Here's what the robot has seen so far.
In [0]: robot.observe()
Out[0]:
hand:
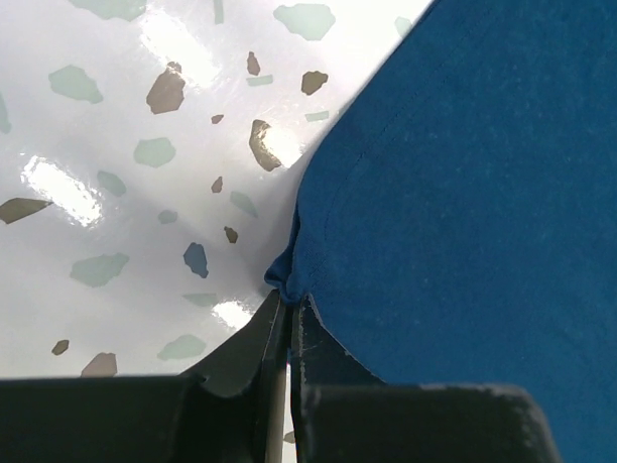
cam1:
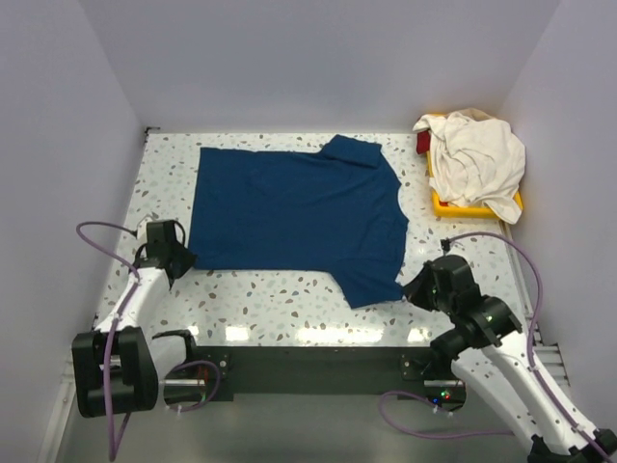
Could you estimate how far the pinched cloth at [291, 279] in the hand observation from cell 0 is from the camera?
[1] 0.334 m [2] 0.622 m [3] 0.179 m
3
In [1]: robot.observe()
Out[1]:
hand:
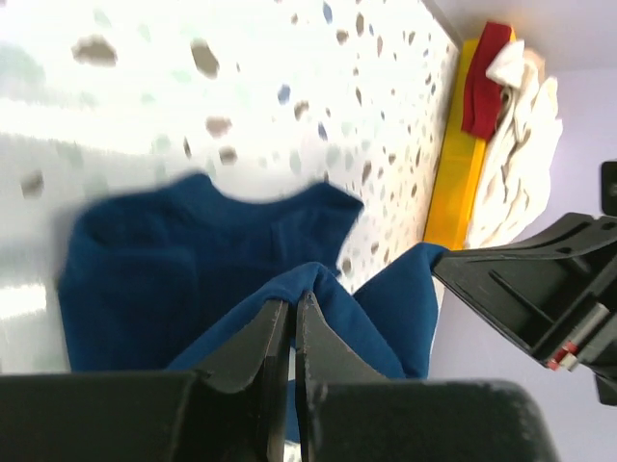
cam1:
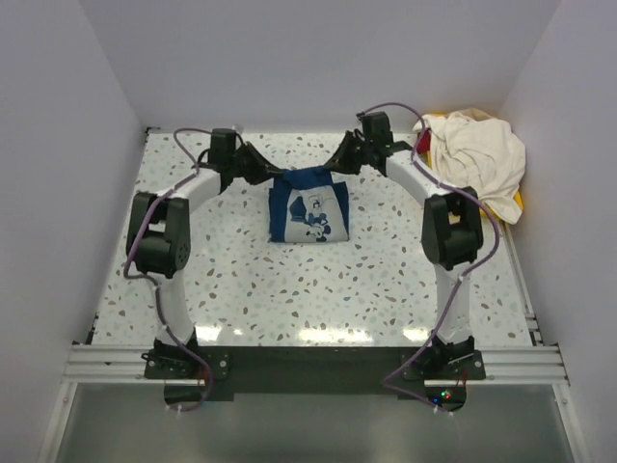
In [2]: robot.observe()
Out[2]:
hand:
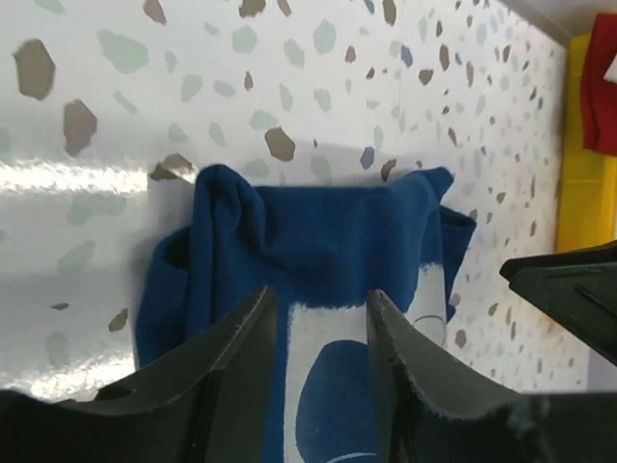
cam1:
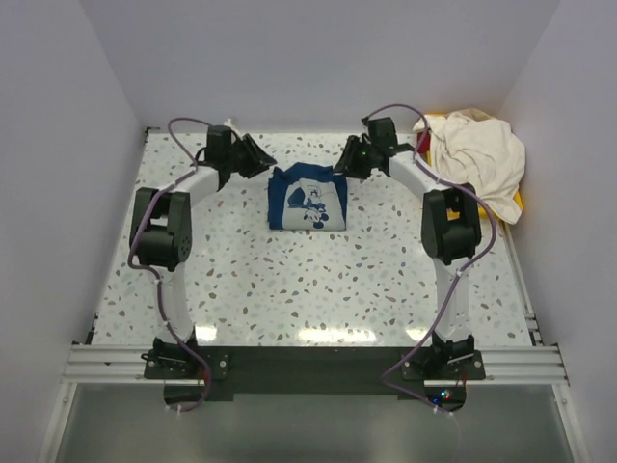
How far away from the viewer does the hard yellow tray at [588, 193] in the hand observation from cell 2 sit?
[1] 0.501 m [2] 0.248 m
1
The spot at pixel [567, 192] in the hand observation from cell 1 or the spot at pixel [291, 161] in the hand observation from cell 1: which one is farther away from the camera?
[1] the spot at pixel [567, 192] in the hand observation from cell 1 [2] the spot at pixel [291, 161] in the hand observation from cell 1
1
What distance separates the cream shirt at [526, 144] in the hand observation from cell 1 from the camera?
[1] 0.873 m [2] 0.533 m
2
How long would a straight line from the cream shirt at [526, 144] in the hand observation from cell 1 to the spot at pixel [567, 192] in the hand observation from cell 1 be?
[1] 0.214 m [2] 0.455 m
1
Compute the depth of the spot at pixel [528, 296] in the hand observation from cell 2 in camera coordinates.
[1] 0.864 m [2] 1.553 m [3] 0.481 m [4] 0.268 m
4
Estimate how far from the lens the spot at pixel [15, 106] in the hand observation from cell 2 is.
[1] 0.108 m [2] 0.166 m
2
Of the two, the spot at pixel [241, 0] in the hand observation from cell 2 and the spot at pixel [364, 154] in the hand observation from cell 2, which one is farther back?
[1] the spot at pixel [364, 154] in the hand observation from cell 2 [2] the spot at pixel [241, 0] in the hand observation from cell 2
1
